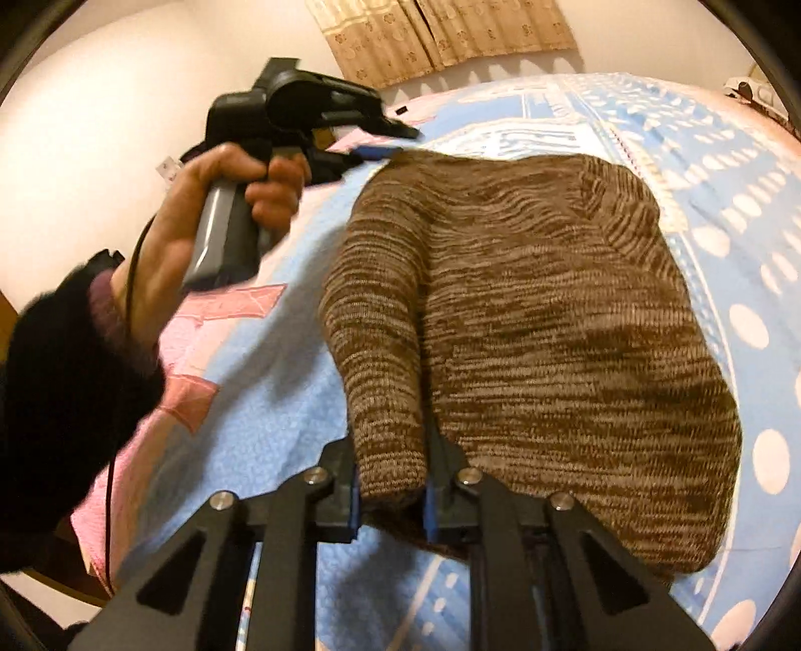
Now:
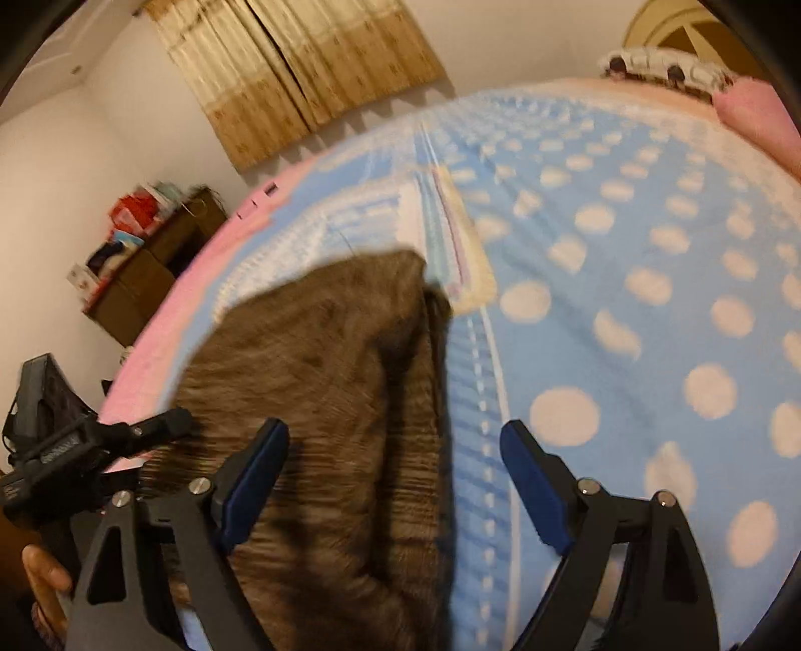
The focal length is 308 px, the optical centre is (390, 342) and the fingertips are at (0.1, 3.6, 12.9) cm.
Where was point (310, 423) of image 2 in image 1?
[610, 254]
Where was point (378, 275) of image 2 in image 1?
[614, 174]
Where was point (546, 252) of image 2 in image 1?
[719, 212]
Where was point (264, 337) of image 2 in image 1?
[501, 192]
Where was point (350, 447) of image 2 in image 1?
[661, 276]
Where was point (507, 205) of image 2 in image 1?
[679, 169]
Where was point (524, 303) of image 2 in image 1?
[710, 241]
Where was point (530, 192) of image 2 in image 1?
[697, 166]
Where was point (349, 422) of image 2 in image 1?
[651, 260]
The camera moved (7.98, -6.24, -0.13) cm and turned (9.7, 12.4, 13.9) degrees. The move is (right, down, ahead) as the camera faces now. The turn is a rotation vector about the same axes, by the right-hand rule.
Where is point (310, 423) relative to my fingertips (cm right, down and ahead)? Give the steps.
Same point in image 1: (610, 254)
Lens distortion: too large to triangulate
Depth by eye ≈ 12.5 cm
Right of the camera ≈ -3.4 cm
Down from the camera ≈ 3.5 cm
Offset = (right, down, depth) - fingertips = (-3.4, 3.5, 12.5) - (0.1, 3.6, 12.9) = (-3.5, -0.1, -0.4) cm
Between the fingers? maybe
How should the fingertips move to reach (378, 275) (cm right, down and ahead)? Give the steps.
Same point in image 1: (614, 174)
Lens distortion: too large to triangulate
Depth by eye ≈ 17.6 cm
Right of the camera = (x - centre x) * depth / focal length = (378 - 390) * 17.6 / 308 = -0.7 cm
Down from the camera = (y - centre y) * depth / focal length = (275 - 342) * 17.6 / 308 = -3.8 cm
Offset = (right, down, depth) - fingertips = (-0.7, -3.8, 17.6) - (0.1, 3.6, 12.9) = (-0.8, -7.4, 4.7) cm
Between the fingers? no
